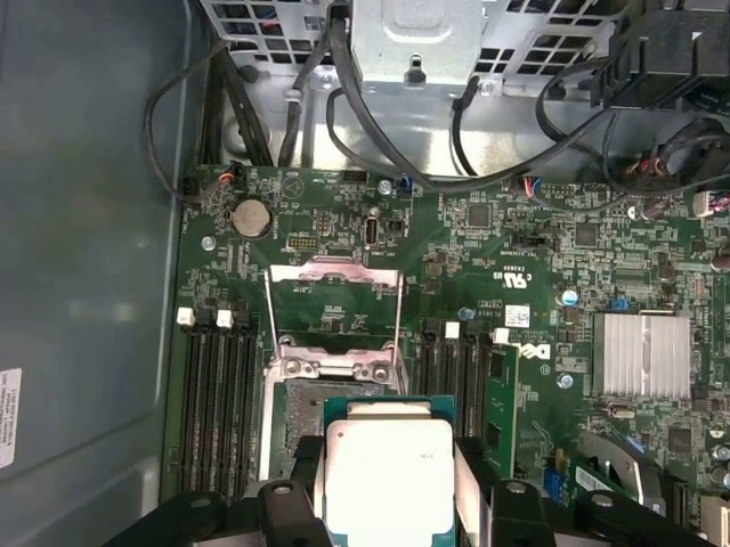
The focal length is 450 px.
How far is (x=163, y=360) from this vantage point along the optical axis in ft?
0.779

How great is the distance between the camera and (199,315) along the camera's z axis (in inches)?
9.03

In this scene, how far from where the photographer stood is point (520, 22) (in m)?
0.211

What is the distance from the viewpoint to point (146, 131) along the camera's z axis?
0.209m

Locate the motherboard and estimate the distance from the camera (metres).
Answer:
(536, 244), 0.238 metres

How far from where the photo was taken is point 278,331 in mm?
243

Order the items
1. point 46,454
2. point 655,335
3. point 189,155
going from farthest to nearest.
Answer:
point 189,155
point 655,335
point 46,454

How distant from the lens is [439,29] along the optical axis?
16.8 cm

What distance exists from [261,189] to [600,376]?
204 mm

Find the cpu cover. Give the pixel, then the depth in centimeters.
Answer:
(333, 272), 24.2 centimeters

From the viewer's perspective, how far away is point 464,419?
0.234 meters

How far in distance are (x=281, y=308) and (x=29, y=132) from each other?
0.137 m

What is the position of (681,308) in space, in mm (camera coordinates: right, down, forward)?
(170, 16, 238)

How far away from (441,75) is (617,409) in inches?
7.50

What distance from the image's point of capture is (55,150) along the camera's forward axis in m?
0.149

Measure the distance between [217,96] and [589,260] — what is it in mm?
231

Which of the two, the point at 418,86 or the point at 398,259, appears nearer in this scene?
the point at 418,86

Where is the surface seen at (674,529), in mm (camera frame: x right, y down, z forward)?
(65, 52, 93)

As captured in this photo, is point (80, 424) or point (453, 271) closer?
point (80, 424)
